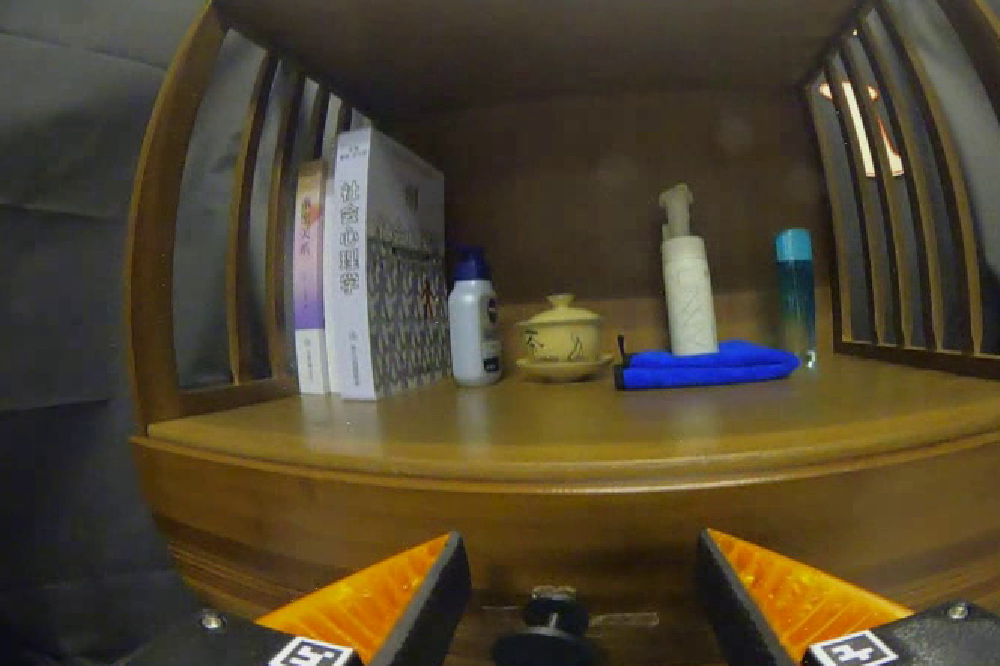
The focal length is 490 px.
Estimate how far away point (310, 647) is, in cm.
6.5
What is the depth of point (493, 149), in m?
0.560
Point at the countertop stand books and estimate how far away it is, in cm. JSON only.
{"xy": [369, 269], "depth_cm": 36.1}
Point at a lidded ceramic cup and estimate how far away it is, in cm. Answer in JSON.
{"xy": [561, 334], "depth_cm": 42.8}
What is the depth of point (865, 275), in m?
0.423
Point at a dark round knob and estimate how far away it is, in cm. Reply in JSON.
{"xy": [545, 638], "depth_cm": 14.8}
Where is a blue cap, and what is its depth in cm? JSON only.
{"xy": [471, 263], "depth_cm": 43.9}
